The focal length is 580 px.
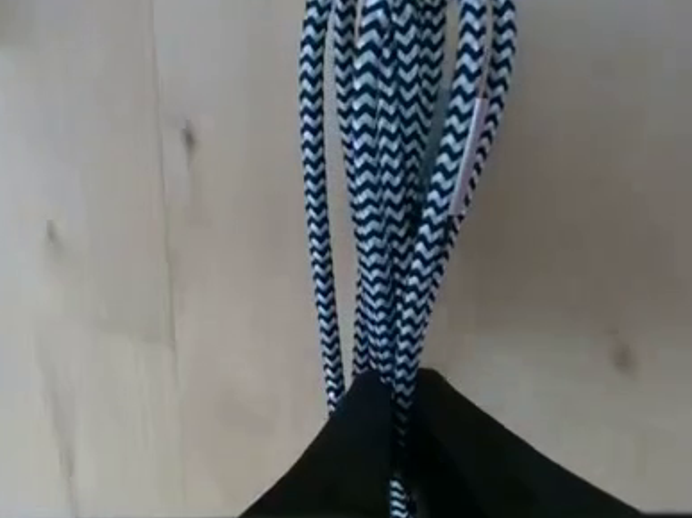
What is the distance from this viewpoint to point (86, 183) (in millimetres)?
138

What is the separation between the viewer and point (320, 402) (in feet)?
0.446

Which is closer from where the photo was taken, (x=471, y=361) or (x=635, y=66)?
(x=635, y=66)

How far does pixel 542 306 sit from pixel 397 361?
0.034 metres

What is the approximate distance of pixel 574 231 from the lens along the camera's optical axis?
0.105m

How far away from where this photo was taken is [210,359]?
5.62 inches

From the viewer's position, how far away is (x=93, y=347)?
6.08 inches

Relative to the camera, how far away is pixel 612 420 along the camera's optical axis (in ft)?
0.375

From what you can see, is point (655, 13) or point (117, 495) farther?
point (117, 495)

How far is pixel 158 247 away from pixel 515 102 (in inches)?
3.36

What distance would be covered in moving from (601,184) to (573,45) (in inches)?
0.93

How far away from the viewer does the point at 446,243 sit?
0.302 feet

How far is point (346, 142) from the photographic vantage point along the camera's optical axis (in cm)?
9.6

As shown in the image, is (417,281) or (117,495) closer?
(417,281)

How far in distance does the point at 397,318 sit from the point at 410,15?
0.154 feet

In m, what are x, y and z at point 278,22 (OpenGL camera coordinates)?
(-0.013, 0.045, -0.111)

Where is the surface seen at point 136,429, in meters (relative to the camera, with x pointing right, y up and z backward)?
(-0.059, -0.048, -0.159)
